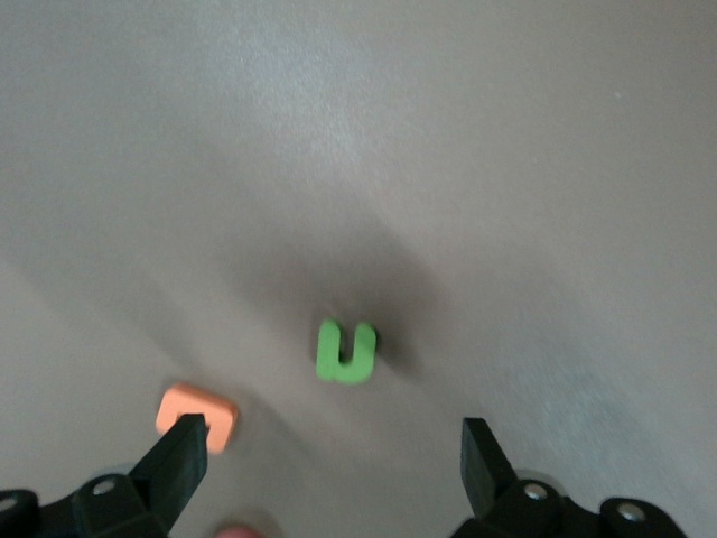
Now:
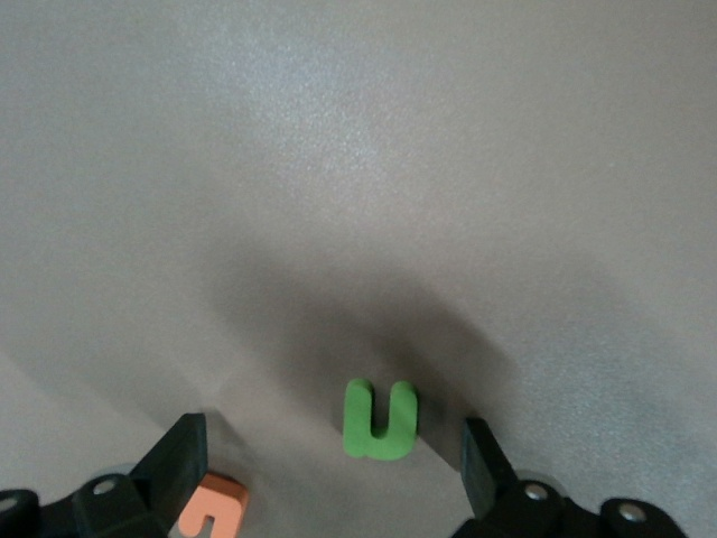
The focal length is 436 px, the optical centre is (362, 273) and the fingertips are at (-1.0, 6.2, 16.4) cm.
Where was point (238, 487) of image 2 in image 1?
[229, 403]
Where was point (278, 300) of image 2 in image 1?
[270, 253]
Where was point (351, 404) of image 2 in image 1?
[323, 339]
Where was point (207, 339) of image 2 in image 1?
[208, 281]
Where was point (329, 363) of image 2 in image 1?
[308, 303]
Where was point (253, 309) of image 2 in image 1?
[249, 259]
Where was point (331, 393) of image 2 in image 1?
[308, 329]
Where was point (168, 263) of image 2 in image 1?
[179, 219]
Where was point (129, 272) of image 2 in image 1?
[146, 224]
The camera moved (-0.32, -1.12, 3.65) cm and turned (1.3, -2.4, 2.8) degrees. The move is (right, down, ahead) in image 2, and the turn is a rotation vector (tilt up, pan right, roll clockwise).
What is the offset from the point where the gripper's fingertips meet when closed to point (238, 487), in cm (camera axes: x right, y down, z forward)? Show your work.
Match in image 1: (229, 403)
Lens distortion: small
With the camera's turn undone = (229, 403) rotated by (-1.3, 2.4, -2.8) degrees = (255, 418)
Disparity in y = 418 - 487 = -69 px
Pixels from centre = 418 - 273 = 145 px
Depth = (focal length * move down - pixels from centre * move ahead) / disparity = (436 * (-1.12) - 145 * 3.65) / (-69) = (-488.32 - 529.25) / (-69) = -1017.57 / (-69) = 14.7 cm
Right of the camera = (x - centre x) * depth / focal length = (238 - 362) * 14.7 / 436 = -4.2 cm
Down from the camera = (y - centre y) * depth / focal length = (487 - 273) * 14.7 / 436 = 7.2 cm
From the fingertips = (right, down, depth) - fingertips = (-4.2, 7.2, 14.7) - (-1.0, 6.2, 16.4) = (-3.2, 1.0, -1.7) cm
Between the fingers? maybe
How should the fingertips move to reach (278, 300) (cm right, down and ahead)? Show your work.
Match in image 1: (270, 253)
Lens distortion: small
With the camera's turn undone = (270, 253) rotated by (-1.3, 2.4, -2.8) degrees = (288, 267)
Disparity in y = 267 - 300 = -33 px
Pixels from centre = 267 - 273 = -6 px
Depth = (focal length * move down - pixels from centre * move ahead) / disparity = (436 * (-1.12) - (-6) * 3.65) / (-33) = (-488.32 - (-21.9)) / (-33) = -466.42 / (-33) = 14.1 cm
Right of the camera = (x - centre x) * depth / focal length = (278 - 362) * 14.1 / 436 = -2.7 cm
Down from the camera = (y - centre y) * depth / focal length = (300 - 273) * 14.1 / 436 = 0.9 cm
From the fingertips = (right, down, depth) - fingertips = (-2.7, 0.9, 14.1) - (-1.0, 6.2, 16.4) = (-1.7, -5.3, -2.3) cm
Between the fingers? no
